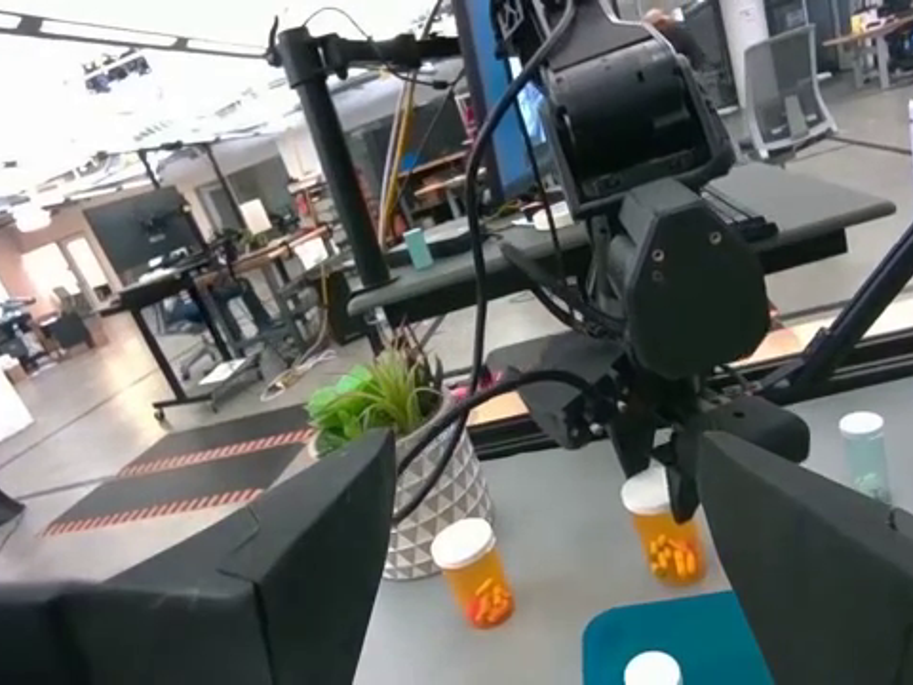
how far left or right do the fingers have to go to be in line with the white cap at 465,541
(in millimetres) left by 31
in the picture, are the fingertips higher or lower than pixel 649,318 lower
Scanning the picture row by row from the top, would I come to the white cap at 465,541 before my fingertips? no
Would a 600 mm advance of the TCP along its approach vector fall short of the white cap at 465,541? no
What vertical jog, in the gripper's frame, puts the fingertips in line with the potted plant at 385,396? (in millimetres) down by 147
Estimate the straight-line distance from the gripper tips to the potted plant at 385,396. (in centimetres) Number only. 39.1
